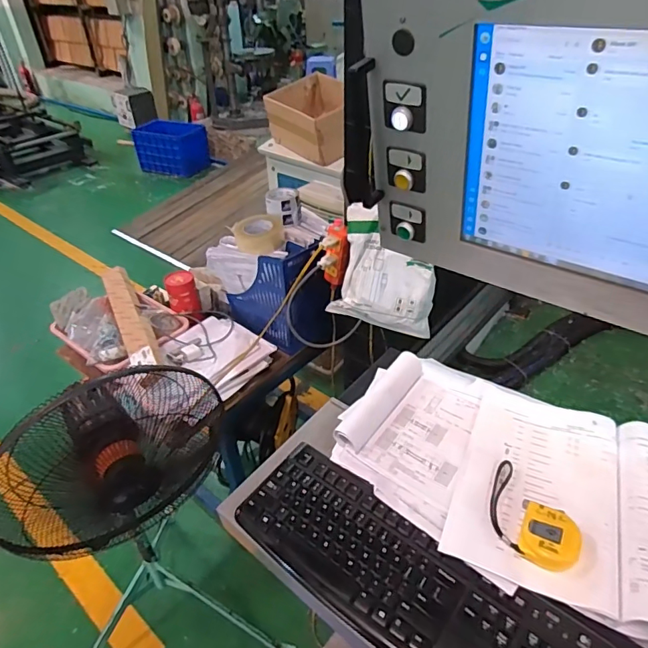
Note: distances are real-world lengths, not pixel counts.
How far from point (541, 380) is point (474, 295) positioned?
644 millimetres

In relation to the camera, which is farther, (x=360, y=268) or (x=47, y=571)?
(x=47, y=571)

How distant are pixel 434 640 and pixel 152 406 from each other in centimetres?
85.3

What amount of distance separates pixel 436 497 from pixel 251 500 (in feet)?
0.851

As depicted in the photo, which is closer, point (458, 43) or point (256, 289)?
point (458, 43)

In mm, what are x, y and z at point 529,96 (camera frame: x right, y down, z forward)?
(223, -246, 515)

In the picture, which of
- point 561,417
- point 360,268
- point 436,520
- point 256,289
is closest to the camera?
point 436,520

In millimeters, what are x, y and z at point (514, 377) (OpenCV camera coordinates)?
(935, 261, 2336)

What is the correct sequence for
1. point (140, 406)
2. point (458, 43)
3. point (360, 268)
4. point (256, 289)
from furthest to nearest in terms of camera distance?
point (256, 289), point (140, 406), point (360, 268), point (458, 43)

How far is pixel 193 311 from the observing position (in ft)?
5.010

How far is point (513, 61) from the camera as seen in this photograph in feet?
1.647

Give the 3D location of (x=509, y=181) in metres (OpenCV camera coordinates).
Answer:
(0.230, -0.178, 0.591)

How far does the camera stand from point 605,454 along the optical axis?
68.0cm

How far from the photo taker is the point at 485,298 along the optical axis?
2284 millimetres

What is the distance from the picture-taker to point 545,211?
0.585 meters

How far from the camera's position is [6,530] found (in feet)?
2.651

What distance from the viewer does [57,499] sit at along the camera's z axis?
90.0cm

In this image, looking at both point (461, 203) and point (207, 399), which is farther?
point (207, 399)

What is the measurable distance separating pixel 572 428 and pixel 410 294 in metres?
0.426

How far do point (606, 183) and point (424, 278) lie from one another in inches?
20.22

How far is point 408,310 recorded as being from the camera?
3.428 ft

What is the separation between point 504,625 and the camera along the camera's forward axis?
20.79 inches

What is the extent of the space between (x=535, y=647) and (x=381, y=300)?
2.210 feet
